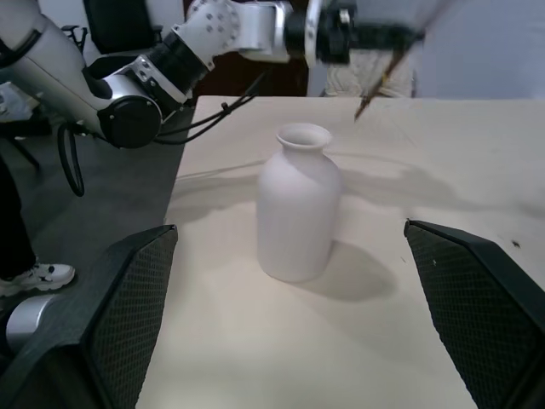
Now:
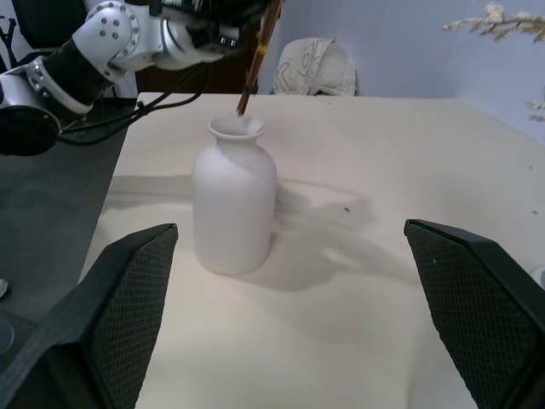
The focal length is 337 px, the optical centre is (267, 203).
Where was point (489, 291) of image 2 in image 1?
on the gripper
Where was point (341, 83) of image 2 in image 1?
[397, 84]
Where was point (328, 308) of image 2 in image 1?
[389, 321]
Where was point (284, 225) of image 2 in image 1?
[346, 232]
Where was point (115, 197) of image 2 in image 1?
[178, 199]
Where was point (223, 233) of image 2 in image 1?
[285, 241]
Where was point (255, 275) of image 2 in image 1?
[313, 283]
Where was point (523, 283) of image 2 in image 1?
on the gripper
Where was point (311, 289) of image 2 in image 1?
[371, 300]
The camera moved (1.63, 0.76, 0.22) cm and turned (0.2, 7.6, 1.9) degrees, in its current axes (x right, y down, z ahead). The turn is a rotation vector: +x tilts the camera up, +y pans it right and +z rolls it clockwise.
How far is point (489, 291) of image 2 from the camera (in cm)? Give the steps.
Same point in image 1: it moves with the camera, so can't triangulate
Depth by eye ≈ 6.7 cm
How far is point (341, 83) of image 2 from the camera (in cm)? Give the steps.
Same point in image 1: (397, 84)
Lens distortion: small
Without the rotation = (397, 84) rotated by (-0.2, -7.6, -1.9) degrees = (344, 87)
Shift in y = 87 - 83 = 4 px, too small to triangulate
Depth by eye ≈ 125.4 cm
